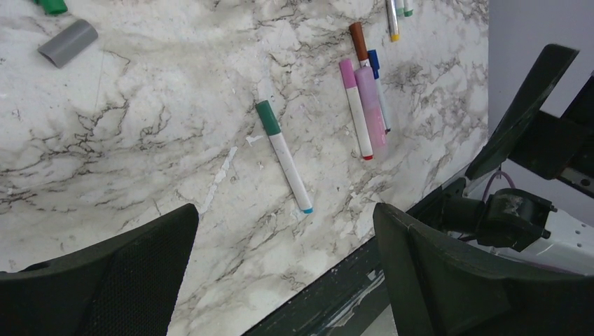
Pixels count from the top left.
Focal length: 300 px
nearer to lens (the point at (241, 201) / the point at (131, 304)) ... point at (131, 304)
the point at (189, 83) vs the point at (436, 173) nearer ... point at (189, 83)
Euclidean distance the point at (241, 201) to the point at (436, 173) (mm) ... 391
larger camera distance the point at (130, 268) or the point at (247, 321) ... point at (247, 321)
depth of the point at (334, 129) (mm) ... 340
